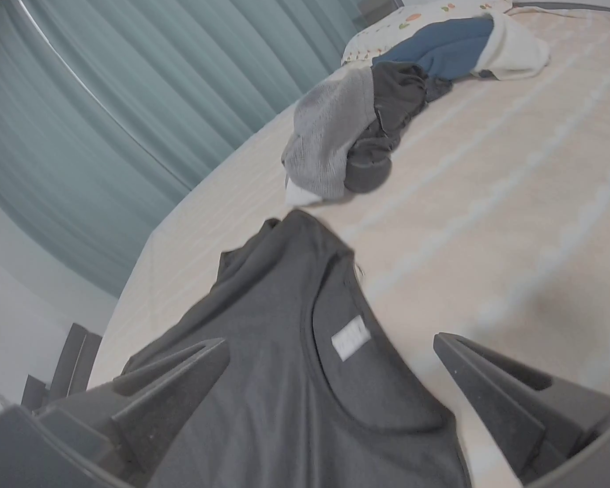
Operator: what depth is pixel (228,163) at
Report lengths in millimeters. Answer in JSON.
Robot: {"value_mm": 1007}
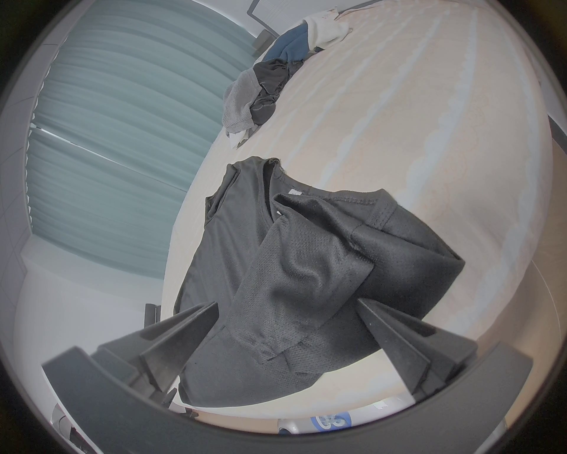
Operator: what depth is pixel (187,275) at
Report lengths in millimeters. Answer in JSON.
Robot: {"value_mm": 375}
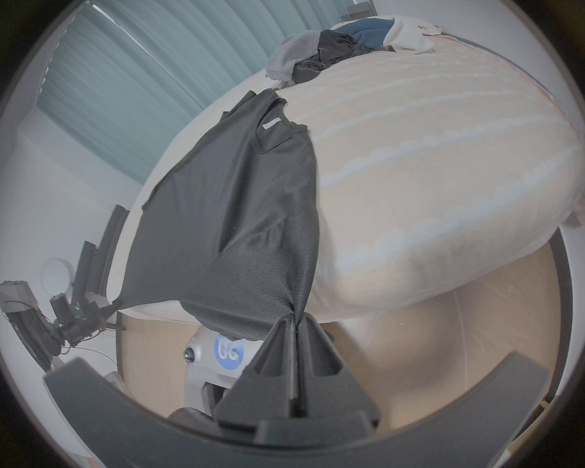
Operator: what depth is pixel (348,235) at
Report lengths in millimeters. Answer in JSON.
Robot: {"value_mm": 114}
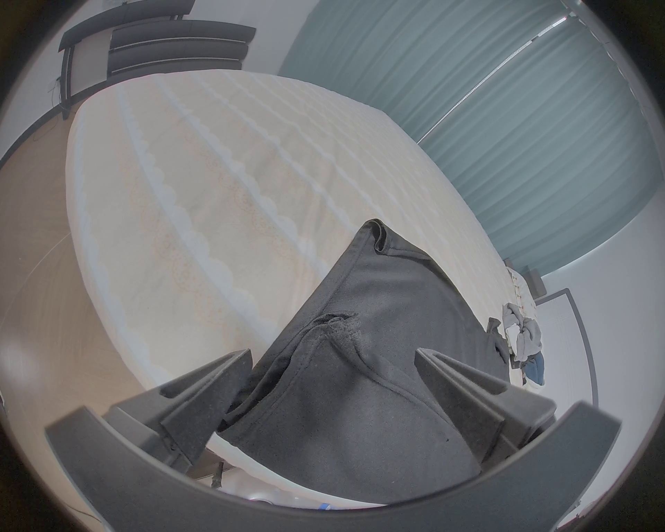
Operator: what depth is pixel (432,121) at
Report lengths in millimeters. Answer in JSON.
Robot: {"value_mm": 1012}
